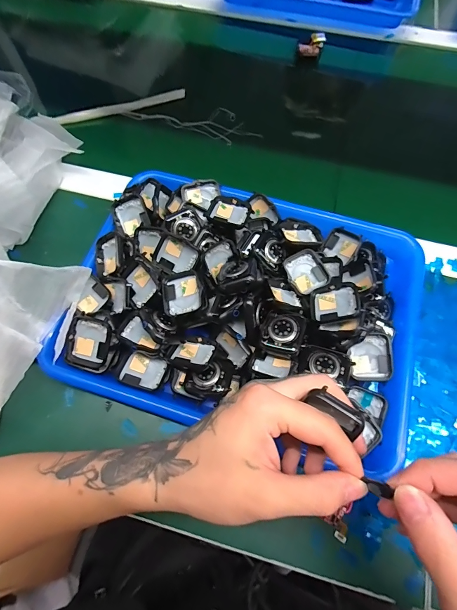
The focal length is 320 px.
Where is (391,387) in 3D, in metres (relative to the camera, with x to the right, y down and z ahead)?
(0.145, 0.073, 0.287)

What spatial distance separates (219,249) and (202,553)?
333 millimetres

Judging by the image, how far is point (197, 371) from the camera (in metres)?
0.294

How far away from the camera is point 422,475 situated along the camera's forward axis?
0.552 ft

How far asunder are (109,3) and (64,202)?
461mm

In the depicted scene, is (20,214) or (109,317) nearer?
(109,317)

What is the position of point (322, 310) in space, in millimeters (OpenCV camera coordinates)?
(88, 6, 301)

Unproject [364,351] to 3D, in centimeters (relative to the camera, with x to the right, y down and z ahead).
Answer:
(12.5, 4.3, 29.7)

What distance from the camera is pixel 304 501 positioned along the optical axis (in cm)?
17.2

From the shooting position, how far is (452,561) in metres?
0.148

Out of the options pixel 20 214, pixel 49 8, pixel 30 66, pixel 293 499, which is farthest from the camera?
pixel 30 66

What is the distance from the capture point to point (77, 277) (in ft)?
0.982

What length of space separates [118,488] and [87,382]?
0.384 feet

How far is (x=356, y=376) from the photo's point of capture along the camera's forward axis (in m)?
0.293

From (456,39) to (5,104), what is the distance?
2.208 feet

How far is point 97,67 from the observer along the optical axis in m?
0.689

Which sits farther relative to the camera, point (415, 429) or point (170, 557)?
point (170, 557)

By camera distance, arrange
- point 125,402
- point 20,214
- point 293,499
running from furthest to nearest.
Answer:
point 20,214 → point 125,402 → point 293,499

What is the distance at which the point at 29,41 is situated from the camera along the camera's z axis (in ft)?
2.348

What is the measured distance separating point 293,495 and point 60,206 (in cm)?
38.7

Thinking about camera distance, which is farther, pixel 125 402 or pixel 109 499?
pixel 125 402

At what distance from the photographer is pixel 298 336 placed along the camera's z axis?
28.2 centimetres

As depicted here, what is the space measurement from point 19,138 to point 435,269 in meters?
0.474
